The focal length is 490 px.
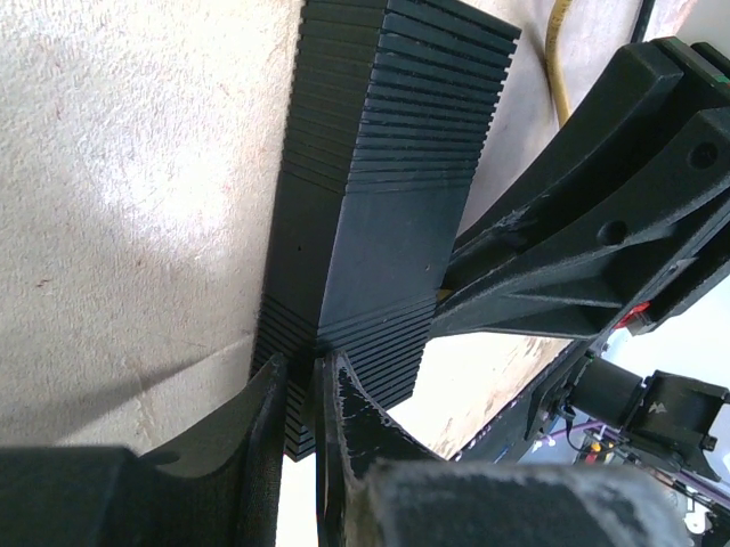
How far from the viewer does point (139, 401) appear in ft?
0.437

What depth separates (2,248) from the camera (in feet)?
0.304

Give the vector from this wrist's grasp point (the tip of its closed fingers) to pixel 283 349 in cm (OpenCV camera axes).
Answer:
(-0.8, -0.2, 0.2)

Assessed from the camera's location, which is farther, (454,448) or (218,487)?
(454,448)

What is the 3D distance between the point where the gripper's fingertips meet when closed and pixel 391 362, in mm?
41

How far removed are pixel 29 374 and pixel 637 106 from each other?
0.191 m

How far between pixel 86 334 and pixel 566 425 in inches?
23.06

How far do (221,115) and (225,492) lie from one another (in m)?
0.093

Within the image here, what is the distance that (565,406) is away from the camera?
0.552 meters

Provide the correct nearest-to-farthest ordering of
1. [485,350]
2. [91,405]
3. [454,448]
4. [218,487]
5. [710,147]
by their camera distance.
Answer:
[218,487], [91,405], [710,147], [485,350], [454,448]

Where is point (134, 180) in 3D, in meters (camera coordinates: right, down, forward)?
(-0.052, -0.021, 0.108)

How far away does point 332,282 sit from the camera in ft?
0.445

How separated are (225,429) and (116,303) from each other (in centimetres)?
5.1

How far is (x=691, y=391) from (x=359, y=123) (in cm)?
51.0

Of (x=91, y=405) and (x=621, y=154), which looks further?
(x=621, y=154)

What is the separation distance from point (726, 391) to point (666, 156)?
1.376 ft

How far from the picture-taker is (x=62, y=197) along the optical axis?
97mm

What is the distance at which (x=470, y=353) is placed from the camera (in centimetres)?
31.9

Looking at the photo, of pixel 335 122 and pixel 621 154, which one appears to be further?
pixel 621 154

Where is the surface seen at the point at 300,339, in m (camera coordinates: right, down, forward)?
(-0.019, 0.019, 0.144)

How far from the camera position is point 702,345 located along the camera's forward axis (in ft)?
2.428

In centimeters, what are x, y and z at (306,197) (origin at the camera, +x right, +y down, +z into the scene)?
(-1.6, -2.1, 13.2)

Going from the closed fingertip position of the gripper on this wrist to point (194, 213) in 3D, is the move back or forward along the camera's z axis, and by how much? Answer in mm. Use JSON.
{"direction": "back", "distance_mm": 24}

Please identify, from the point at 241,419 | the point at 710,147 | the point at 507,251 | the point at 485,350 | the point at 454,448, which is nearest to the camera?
the point at 241,419

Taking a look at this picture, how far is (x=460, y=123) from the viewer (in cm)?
14.9

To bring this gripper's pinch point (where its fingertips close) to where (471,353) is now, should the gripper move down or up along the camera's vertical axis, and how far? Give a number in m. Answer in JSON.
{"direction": "down", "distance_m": 0.026}

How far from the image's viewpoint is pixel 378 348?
6.57 inches
